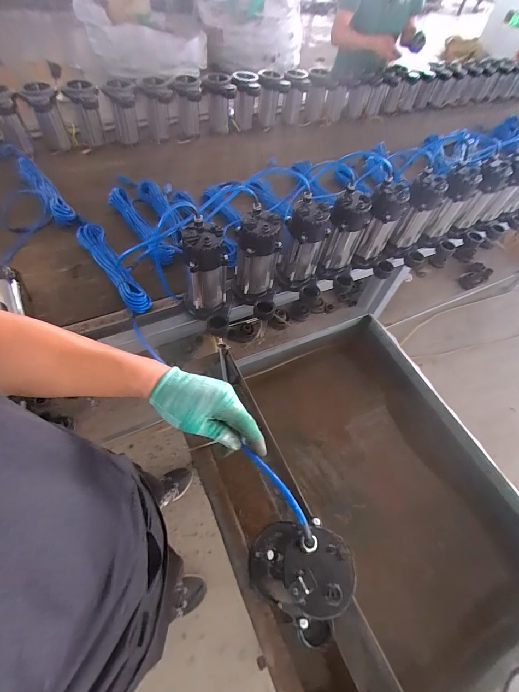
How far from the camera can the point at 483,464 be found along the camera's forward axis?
0.72m

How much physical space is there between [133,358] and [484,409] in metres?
1.80

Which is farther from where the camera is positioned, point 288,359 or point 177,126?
point 177,126

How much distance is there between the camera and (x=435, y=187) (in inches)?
33.27

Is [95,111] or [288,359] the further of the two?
[95,111]

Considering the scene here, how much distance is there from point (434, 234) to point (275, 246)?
0.64 metres

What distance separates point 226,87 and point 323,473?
4.395 ft

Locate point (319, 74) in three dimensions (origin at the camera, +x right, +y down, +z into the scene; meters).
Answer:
(0.260, -1.177, 1.357)

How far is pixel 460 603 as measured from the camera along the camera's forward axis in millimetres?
639

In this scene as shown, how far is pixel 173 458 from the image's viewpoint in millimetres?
1363

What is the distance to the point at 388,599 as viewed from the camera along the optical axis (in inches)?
26.63

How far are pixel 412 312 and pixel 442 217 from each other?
822 mm

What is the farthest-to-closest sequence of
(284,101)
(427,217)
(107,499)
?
(284,101) → (427,217) → (107,499)

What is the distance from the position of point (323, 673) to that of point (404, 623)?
0.623 feet

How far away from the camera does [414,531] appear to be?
0.73 metres

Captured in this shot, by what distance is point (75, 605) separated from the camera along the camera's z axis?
0.26 meters

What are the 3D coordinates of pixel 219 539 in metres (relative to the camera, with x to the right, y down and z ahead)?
(-0.155, 0.750, 1.210)

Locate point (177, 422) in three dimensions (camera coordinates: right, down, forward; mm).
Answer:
(-102, 95, 388)

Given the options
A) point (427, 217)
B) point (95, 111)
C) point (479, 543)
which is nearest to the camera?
point (479, 543)

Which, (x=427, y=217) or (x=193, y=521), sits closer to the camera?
(x=427, y=217)

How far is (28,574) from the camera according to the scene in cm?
22.3

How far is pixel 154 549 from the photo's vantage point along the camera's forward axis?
16.09 inches

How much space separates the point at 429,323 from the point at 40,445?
1.96 metres
